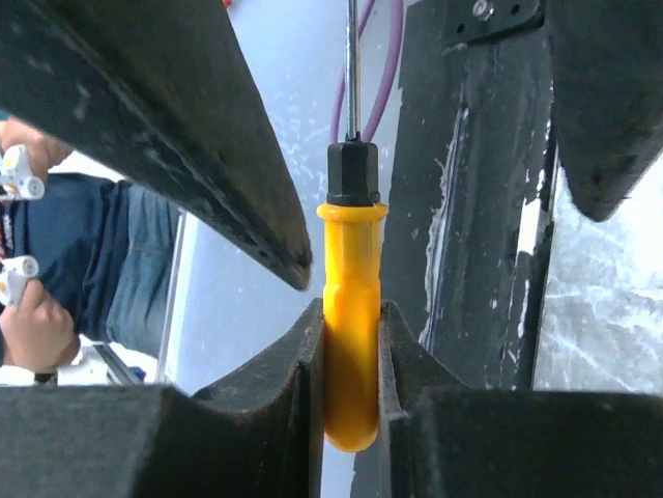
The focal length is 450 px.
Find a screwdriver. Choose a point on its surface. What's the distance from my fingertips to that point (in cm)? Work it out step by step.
Where the fingertips would meet: at (357, 303), depth ≈ 14.9 cm
Screwdriver: at (352, 212), depth ≈ 11.5 cm
Forward = object depth − fingertip depth = 11.5 − 14.9 = -3.4 cm
Right of the fingertips ≈ 0.0 cm
Down from the fingertips ≈ -2.8 cm
Straight-line distance = √(forward² + right² + down²) = √((-3.4)² + 0.0² + (-2.8)²) = 4.4 cm
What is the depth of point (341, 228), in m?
0.118
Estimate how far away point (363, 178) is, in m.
0.116
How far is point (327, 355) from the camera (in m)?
0.113
